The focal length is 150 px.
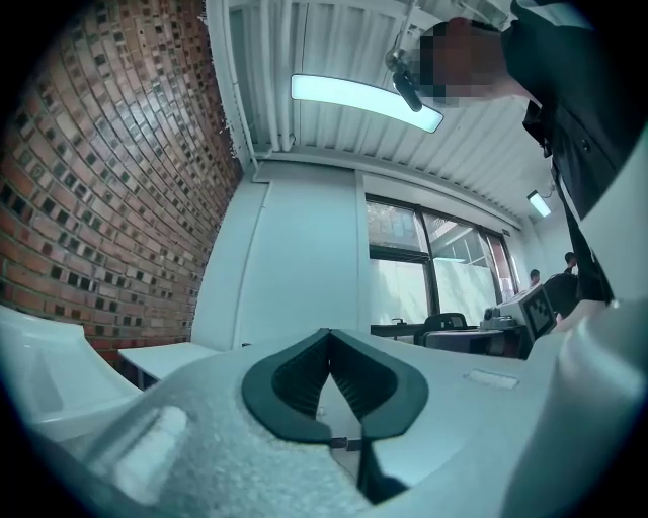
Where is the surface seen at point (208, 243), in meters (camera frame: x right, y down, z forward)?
(-0.991, -0.090, 1.090)

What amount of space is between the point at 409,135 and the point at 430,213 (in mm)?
1218

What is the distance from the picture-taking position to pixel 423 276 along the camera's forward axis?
1.68 meters

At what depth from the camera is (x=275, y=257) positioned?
1.20 meters

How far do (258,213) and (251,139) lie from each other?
3.647 ft

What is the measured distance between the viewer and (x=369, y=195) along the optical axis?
1970mm

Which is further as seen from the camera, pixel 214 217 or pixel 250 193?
pixel 250 193

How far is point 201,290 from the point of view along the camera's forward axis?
3.317 feet

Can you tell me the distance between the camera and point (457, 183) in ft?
5.98

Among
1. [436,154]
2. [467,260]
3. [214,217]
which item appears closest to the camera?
[214,217]

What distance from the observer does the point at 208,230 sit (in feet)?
3.51

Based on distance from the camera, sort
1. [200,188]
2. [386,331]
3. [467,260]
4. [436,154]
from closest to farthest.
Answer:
[200,188] < [386,331] < [436,154] < [467,260]

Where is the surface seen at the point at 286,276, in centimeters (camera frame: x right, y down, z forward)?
(-31.4, 17.5, 115.0)

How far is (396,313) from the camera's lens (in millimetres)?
1473

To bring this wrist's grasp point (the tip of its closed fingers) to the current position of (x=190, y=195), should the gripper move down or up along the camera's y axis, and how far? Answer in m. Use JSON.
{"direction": "up", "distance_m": 0.454}

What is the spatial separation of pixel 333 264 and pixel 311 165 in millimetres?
1254

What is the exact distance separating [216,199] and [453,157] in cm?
274.9

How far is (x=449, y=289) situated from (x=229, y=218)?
104.89 inches

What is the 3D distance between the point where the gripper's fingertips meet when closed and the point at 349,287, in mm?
1103

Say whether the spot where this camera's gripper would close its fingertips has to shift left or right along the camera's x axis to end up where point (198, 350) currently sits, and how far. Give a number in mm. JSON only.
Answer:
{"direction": "left", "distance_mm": 847}

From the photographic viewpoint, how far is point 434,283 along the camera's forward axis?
61.76 inches

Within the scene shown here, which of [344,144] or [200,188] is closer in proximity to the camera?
[200,188]

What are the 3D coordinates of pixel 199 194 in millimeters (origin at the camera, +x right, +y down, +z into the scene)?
(-933, -438, 895)

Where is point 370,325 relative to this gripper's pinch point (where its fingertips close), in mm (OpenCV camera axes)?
(319, 486, 959)

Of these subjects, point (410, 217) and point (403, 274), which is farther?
point (410, 217)

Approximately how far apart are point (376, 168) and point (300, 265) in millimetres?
1459

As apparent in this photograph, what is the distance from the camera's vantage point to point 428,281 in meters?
1.62
